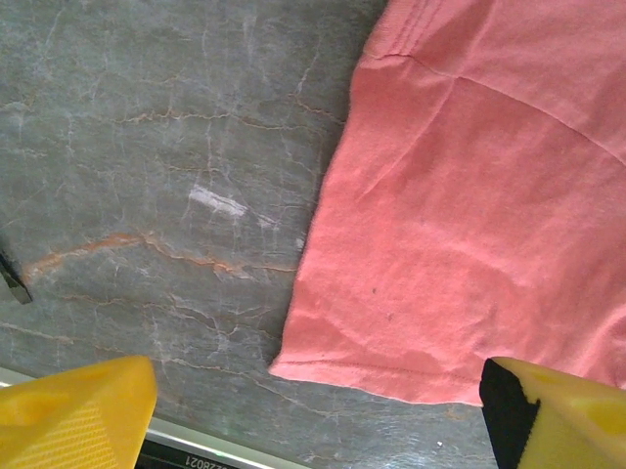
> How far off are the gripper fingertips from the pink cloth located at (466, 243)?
11.7 centimeters.
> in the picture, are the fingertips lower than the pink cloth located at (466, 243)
Yes.
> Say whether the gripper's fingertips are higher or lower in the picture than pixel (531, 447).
Higher.
